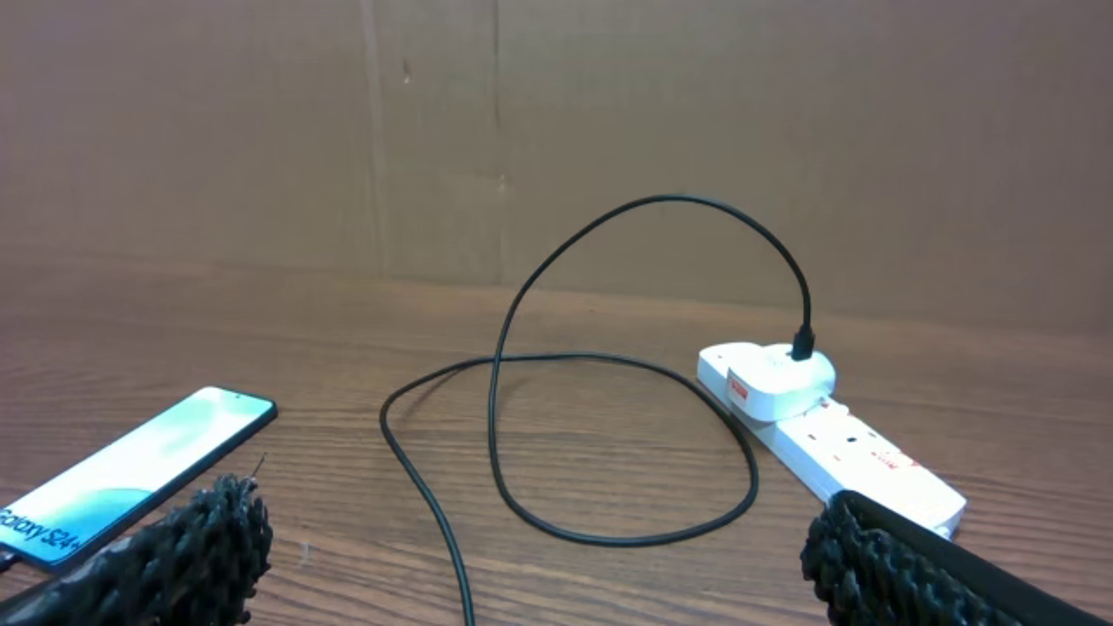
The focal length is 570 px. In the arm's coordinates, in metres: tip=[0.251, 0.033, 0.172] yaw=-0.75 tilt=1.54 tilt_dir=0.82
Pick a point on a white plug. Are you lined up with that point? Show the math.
White plug: at (771, 388)
Spot straight below the gripper: below the picture
Gap right in the picture ≈ 0.145 m
Gap up in the picture ≈ 0.243 m
Picture right, in the arm's axes = (cos(yaw), sin(yaw)) = (cos(-0.75), sin(-0.75)) = (0.732, -0.682)
Picture up, in the arm's axes = (-sin(yaw), cos(yaw)) = (0.682, 0.732)
Move = gap right × picture right + gap up × picture up = 0.145 × (0.732, -0.682) + 0.243 × (0.682, 0.732) = (0.272, 0.079) m
Goal = tip + move = (0.251, 0.033) + (0.272, 0.079) = (0.523, 0.112) m
Distance to move = √(0.272² + 0.079²) = 0.283 m
Lined up (within 0.02 m)? 0.283 ≥ 0.02, so no
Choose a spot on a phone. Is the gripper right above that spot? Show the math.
Phone: at (66, 519)
Spot straight below the gripper: below the picture
Gap right in the picture ≈ -0.279 m
Gap up in the picture ≈ 0.166 m
Picture right, in the arm's axes = (cos(yaw), sin(yaw)) = (cos(-0.75), sin(-0.75)) = (0.732, -0.682)
Picture up, in the arm's axes = (-sin(yaw), cos(yaw)) = (0.682, 0.732)
Move = gap right × picture right + gap up × picture up = -0.279 × (0.732, -0.682) + 0.166 × (0.682, 0.732) = (-0.091, 0.312) m
Goal = tip + move = (0.251, 0.033) + (-0.091, 0.312) = (0.160, 0.345) m
Distance to move = √((-0.091)² + 0.312²) = 0.325 m
Lined up (within 0.02 m)? 0.325 ≥ 0.02, so no
